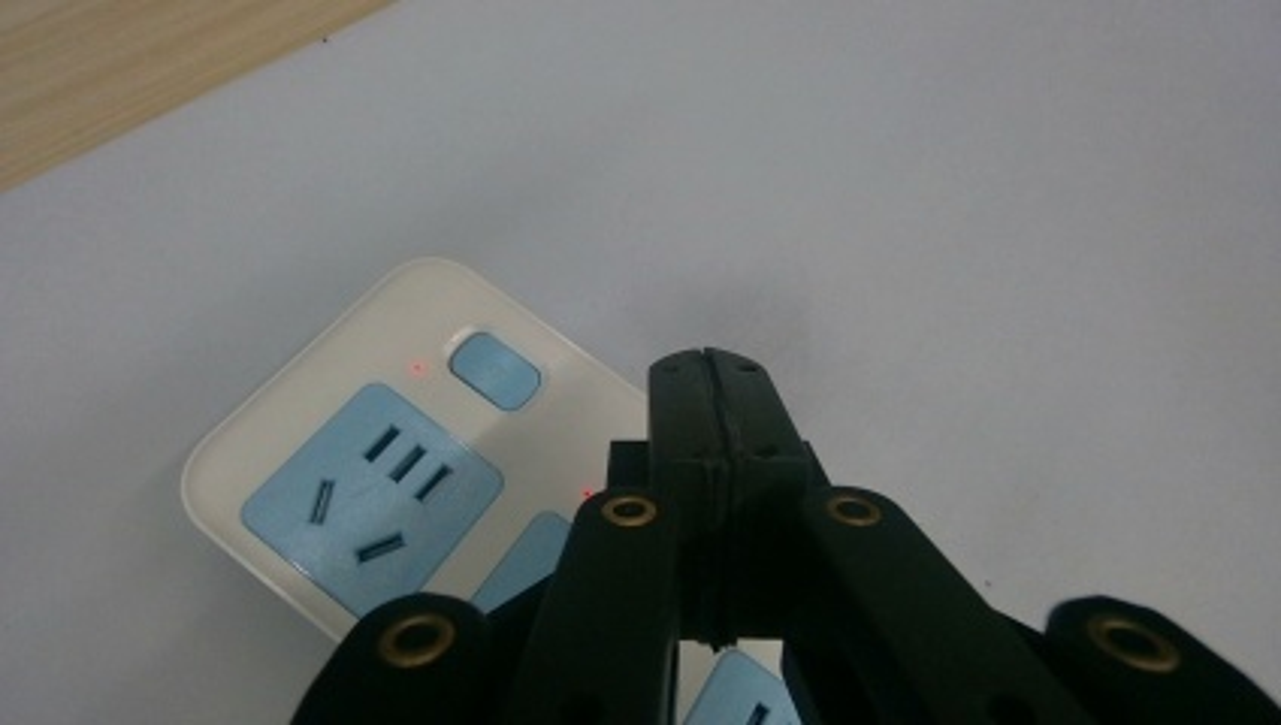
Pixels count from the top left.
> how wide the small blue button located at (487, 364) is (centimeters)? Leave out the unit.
1.0
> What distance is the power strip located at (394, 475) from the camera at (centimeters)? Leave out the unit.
12.2
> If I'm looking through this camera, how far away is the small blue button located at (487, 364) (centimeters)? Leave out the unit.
13.6
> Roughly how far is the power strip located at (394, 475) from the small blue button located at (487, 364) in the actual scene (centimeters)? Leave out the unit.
2.9
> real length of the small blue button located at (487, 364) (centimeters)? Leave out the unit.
1.8
